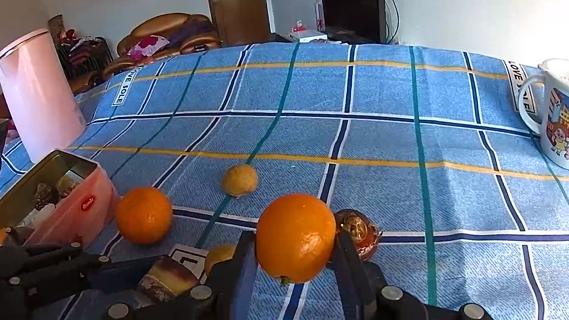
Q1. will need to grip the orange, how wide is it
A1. Best guess: 32 mm.

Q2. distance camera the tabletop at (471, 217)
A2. I'd say 169 mm.

